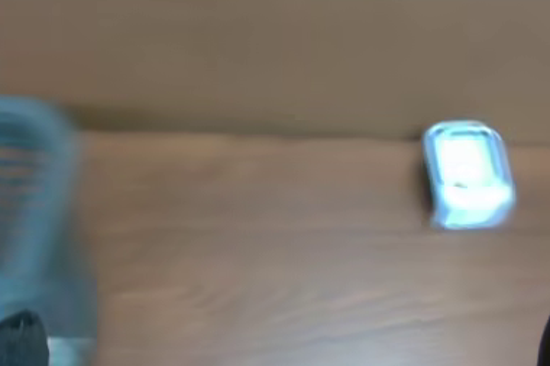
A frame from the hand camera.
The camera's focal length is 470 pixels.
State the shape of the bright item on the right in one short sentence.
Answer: It is roughly rectangular with rounded corners.
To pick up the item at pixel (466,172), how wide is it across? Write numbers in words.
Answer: eleven centimetres
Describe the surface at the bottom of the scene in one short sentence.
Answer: It is a brown, wood-like surface with a slight sheen.
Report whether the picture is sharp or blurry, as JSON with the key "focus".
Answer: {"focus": "blurry"}
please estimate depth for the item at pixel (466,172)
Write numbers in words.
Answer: sixty-two centimetres
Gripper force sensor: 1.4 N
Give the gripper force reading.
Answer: 1.4 N
